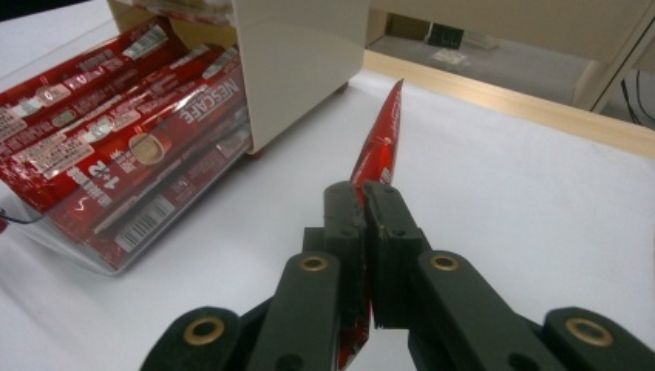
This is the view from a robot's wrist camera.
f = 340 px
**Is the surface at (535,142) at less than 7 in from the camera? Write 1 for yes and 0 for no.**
0

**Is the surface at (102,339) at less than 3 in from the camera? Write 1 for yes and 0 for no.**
0

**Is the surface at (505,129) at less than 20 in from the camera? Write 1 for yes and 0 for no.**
1

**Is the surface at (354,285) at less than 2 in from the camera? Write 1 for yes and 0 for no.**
0

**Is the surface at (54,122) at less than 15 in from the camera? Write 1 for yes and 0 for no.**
1

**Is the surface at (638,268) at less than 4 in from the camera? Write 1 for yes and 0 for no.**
0

